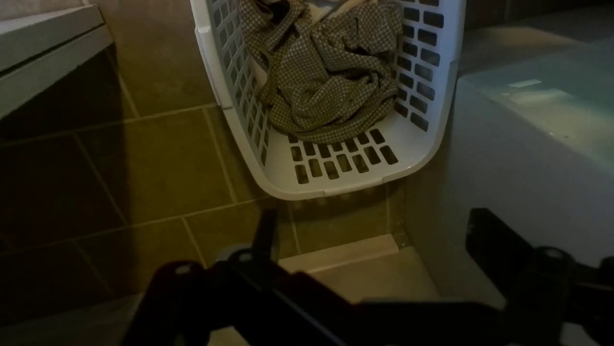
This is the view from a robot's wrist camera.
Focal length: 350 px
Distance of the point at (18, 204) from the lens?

0.918 metres

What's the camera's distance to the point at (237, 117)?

0.597 metres

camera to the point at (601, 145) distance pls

0.425 metres

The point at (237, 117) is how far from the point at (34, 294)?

1.011 metres

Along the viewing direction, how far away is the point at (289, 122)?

0.826 metres

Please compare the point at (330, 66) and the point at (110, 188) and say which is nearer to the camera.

the point at (330, 66)

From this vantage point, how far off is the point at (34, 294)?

1.103 metres

